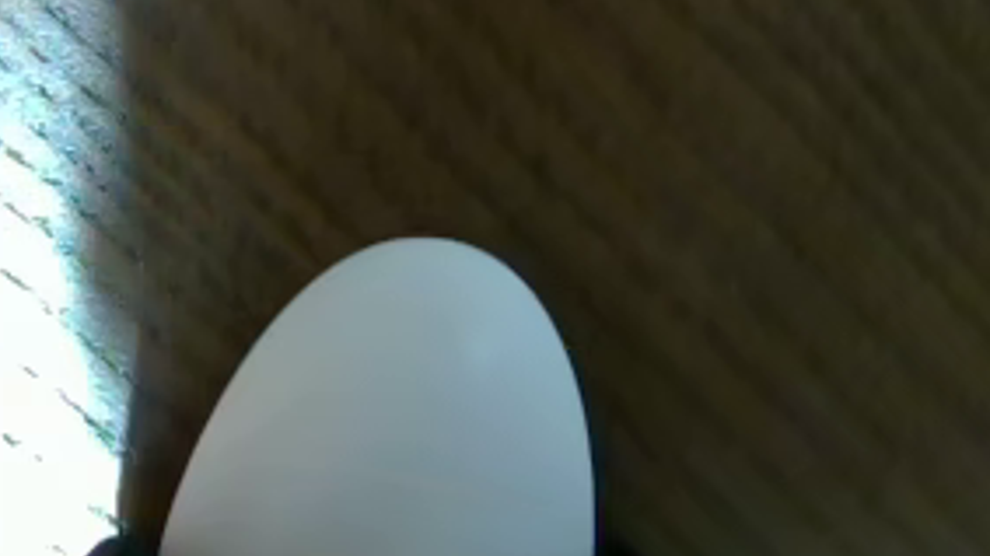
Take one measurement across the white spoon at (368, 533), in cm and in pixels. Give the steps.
True span ≈ 3.3 cm
Edges: (166, 533), (592, 533)
Apparent span = 592 − 166 = 426 px
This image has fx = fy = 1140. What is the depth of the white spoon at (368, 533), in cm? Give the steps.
Depth = focal length × true span ÷ apparent span = 1140 × 3.3 ÷ 426 = 8.8 cm
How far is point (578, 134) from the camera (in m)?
0.08
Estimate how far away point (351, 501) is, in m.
0.08
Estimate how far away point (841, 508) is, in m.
0.09
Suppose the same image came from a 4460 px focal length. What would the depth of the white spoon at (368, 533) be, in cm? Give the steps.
Depth = focal length × true span ÷ apparent span = 4460 × 3.3 ÷ 426 = 34.5 cm
